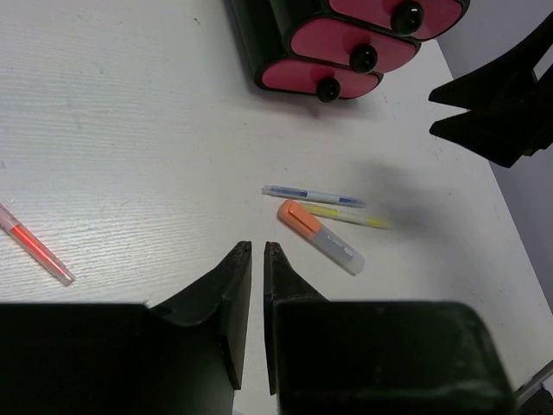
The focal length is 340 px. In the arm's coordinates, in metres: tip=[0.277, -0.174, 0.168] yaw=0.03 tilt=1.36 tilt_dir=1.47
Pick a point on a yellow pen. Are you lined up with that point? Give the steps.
Yellow pen: pixel (320, 211)
Where the gripper would land if lowered vertically: (158, 301)
Offset right in the image ~ 0.162 m
Offset up in the image ~ 0.114 m
Image right, in the arm's axes = (cos(yaw), sin(yaw)) = (cos(0.03), sin(0.03)) = (1.000, 0.030)
Image up, in the arm's axes = (-sin(yaw), cos(yaw)) = (-0.030, 1.000)
Move = offset right * image right + offset up * image up = 0.162 * (1.000, 0.030) + 0.114 * (-0.030, 1.000) = (0.159, 0.119) m
Goal = tip + move = (0.277, -0.174) + (0.159, 0.119) = (0.436, -0.055) m
Length of the move = sqrt(0.159**2 + 0.119**2) = 0.199 m
Lined up (within 0.02 m)? 0.199 >= 0.02, so no
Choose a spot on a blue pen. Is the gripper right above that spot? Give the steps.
Blue pen: pixel (273, 190)
Where the gripper would land if lowered vertically: (158, 301)
Offset right in the image ~ 0.102 m
Offset up in the image ~ 0.124 m
Image right, in the arm's axes = (cos(yaw), sin(yaw)) = (cos(0.03), sin(0.03)) = (1.000, 0.030)
Image up, in the arm's axes = (-sin(yaw), cos(yaw)) = (-0.030, 1.000)
Move = offset right * image right + offset up * image up = 0.102 * (1.000, 0.030) + 0.124 * (-0.030, 1.000) = (0.098, 0.127) m
Goal = tip + move = (0.277, -0.174) + (0.098, 0.127) = (0.375, -0.047) m
Length of the move = sqrt(0.098**2 + 0.127**2) = 0.160 m
Lined up (within 0.02 m)? 0.160 >= 0.02, so no
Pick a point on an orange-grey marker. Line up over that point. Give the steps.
Orange-grey marker: pixel (292, 213)
Where the gripper would land if lowered vertically: (158, 301)
Offset right in the image ~ 0.118 m
Offset up in the image ~ 0.097 m
Image right, in the arm's axes = (cos(yaw), sin(yaw)) = (cos(0.03), sin(0.03)) = (1.000, 0.030)
Image up, in the arm's axes = (-sin(yaw), cos(yaw)) = (-0.030, 1.000)
Move = offset right * image right + offset up * image up = 0.118 * (1.000, 0.030) + 0.097 * (-0.030, 1.000) = (0.115, 0.101) m
Goal = tip + move = (0.277, -0.174) + (0.115, 0.101) = (0.392, -0.073) m
Length of the move = sqrt(0.115**2 + 0.101**2) = 0.153 m
Lined up before moving (within 0.02 m)? 0.153 >= 0.02, so no
